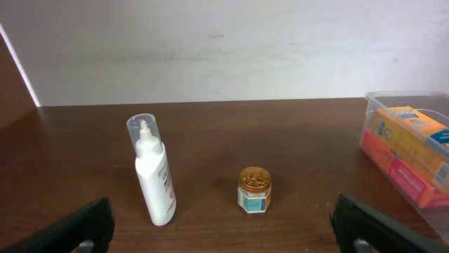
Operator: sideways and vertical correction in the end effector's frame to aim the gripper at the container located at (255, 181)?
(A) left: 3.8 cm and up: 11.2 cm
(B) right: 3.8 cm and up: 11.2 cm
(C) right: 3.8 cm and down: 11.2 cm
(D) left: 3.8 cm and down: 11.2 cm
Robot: C
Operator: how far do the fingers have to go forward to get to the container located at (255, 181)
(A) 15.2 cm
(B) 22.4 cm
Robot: A
